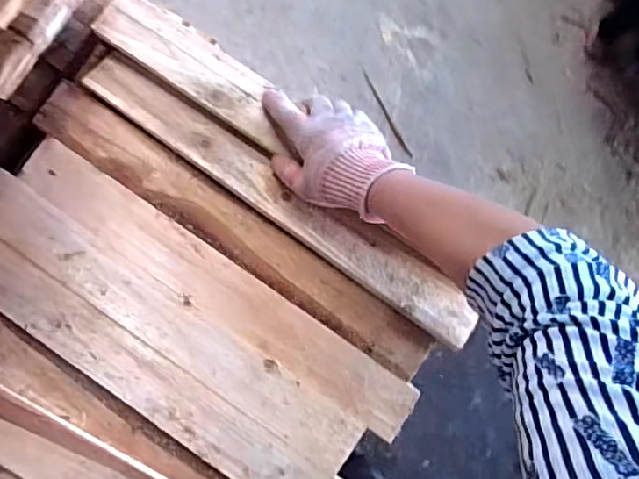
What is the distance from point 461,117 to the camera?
232.0cm

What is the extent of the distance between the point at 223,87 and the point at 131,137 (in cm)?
11.6

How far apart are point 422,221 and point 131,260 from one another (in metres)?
0.316

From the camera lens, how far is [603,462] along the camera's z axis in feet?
0.731

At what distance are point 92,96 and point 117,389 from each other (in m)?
0.319

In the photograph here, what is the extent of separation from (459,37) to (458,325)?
2059 mm

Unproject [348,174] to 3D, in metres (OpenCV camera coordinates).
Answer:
(0.027, -0.062, 0.498)

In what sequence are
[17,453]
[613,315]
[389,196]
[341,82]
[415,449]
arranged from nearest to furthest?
[613,315] < [389,196] < [17,453] < [415,449] < [341,82]

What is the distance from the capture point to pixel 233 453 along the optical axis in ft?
1.796

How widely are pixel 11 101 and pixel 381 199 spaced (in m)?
0.437

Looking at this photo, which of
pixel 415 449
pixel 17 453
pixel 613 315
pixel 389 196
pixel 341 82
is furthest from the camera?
pixel 341 82

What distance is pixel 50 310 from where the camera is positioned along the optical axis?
558 millimetres

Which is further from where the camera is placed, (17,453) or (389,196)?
(17,453)

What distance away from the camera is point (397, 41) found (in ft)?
7.382

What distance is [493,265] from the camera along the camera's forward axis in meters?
0.360

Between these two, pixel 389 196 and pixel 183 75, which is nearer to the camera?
pixel 389 196

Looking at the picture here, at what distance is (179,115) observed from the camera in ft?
1.916

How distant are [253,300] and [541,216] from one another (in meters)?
1.924

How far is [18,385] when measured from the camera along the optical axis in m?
0.548

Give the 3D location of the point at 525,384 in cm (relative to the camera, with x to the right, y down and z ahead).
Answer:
(11.3, 8.0, 29.0)

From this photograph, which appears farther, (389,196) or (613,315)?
(389,196)

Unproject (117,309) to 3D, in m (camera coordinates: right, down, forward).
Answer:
(-0.214, 0.074, 0.558)

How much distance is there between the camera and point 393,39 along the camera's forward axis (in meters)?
2.258
